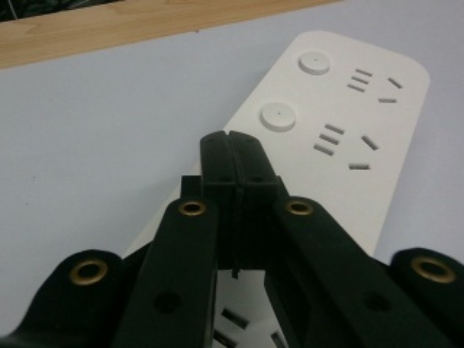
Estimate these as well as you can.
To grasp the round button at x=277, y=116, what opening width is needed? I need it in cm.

1.4

